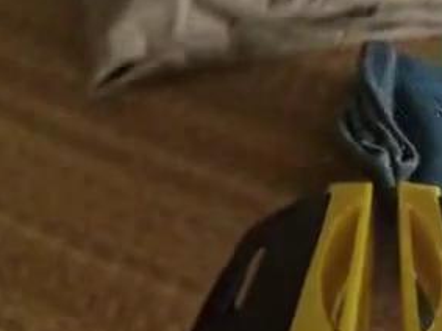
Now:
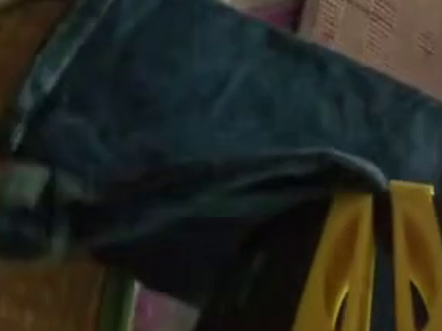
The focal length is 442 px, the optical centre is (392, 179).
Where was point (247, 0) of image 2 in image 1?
out of view
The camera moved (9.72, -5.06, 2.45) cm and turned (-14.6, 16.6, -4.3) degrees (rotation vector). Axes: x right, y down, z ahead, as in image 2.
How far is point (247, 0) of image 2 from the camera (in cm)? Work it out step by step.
Same point in image 1: out of view, so can't triangulate
Depth ≈ 35.3 cm
